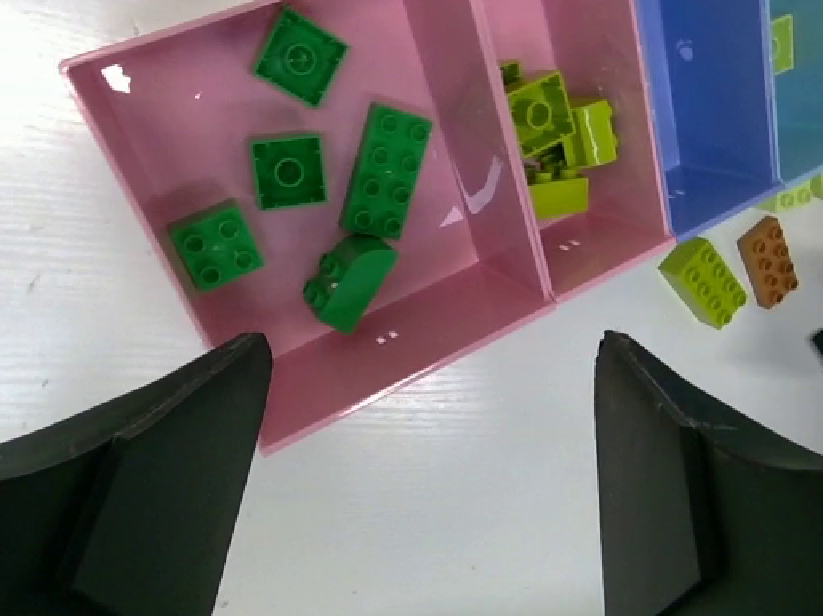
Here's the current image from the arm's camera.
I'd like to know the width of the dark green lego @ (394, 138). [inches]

1.3

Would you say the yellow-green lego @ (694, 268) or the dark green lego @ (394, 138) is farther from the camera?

yellow-green lego

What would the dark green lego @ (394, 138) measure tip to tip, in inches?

2.5

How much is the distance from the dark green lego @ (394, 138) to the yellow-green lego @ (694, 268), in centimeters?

21.8

